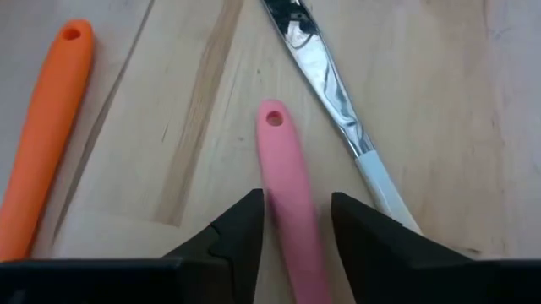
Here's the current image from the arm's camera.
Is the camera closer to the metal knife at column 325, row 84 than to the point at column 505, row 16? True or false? True.
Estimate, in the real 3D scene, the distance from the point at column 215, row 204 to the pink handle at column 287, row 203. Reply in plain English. About 2.7 centimetres apart.
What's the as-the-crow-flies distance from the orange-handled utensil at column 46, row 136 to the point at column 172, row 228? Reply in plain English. ~5.7 centimetres
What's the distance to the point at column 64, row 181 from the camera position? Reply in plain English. 10.1 centimetres from the camera.
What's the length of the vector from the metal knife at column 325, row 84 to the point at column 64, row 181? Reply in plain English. Close to 11.0 centimetres.
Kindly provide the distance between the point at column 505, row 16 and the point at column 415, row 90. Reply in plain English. About 7.4 centimetres.
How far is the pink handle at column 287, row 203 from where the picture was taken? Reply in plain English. The camera is 10.1 centimetres from the pink handle at column 287, row 203.
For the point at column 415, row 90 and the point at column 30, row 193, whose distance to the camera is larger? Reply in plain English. The point at column 415, row 90 is the farther one.
